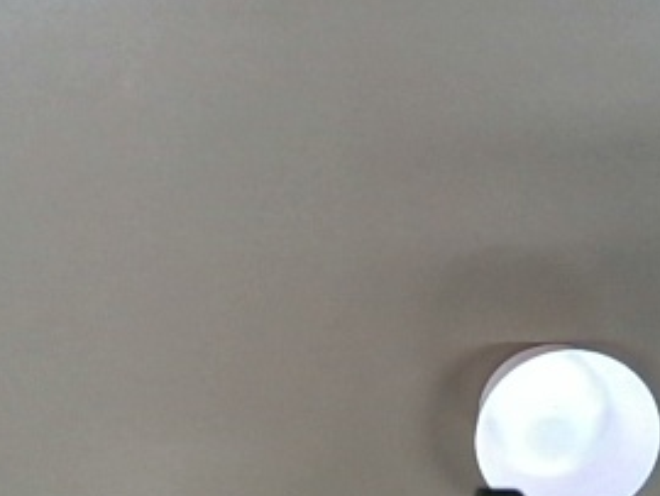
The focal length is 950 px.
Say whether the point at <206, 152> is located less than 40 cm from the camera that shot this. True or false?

false

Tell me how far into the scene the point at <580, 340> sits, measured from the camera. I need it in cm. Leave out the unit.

66.1

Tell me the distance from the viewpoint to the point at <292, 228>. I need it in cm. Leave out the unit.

63.3

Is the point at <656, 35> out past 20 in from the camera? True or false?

true

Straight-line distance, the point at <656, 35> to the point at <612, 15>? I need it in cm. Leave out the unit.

3.1

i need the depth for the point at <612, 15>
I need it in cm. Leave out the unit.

61.3

